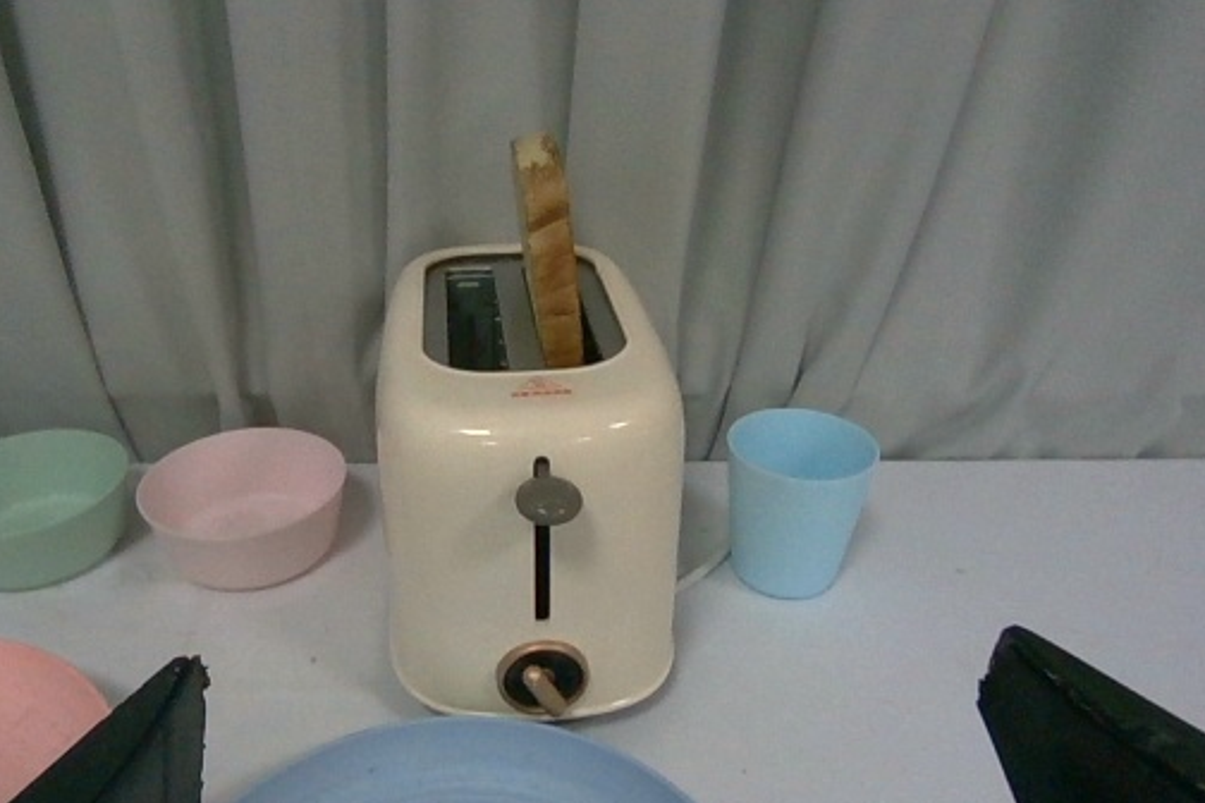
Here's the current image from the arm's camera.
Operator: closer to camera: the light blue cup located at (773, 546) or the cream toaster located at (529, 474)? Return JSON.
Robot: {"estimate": "cream toaster"}
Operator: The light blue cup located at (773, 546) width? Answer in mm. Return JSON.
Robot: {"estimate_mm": 65}
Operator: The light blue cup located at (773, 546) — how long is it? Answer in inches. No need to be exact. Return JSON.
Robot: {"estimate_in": 4}
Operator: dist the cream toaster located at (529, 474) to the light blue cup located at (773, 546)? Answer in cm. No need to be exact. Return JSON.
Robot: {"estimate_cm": 19}
